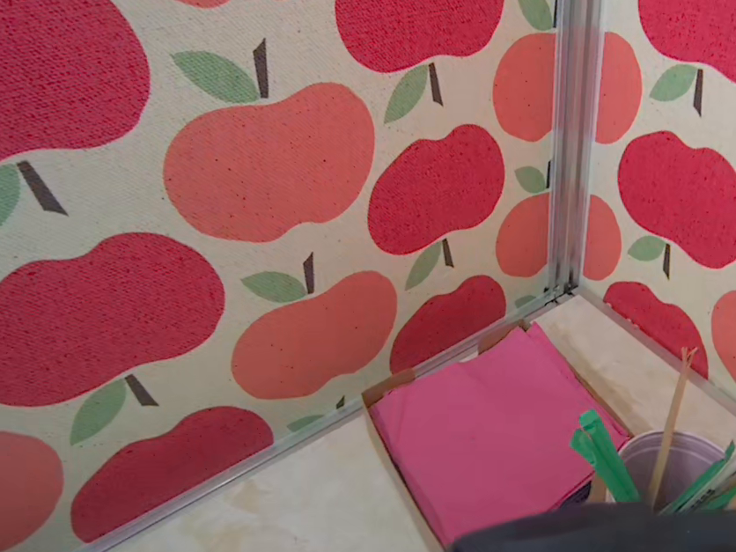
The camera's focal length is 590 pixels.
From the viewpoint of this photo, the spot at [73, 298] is 57.3cm away.
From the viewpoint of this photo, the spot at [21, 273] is 54.7cm away.
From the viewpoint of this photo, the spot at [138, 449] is 67.4cm away.
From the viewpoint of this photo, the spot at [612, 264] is 75.5cm away.
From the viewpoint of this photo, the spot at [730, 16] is 48.7cm away.
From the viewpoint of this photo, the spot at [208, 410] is 68.7cm away.
